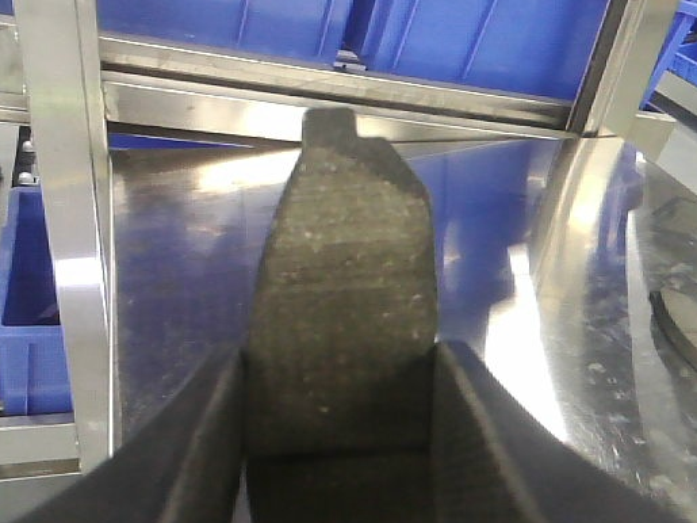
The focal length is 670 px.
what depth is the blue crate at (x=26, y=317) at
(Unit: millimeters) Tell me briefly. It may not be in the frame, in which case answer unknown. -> Roughly 940 millimeters.
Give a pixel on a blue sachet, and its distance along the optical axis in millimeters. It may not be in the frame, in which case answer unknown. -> unknown
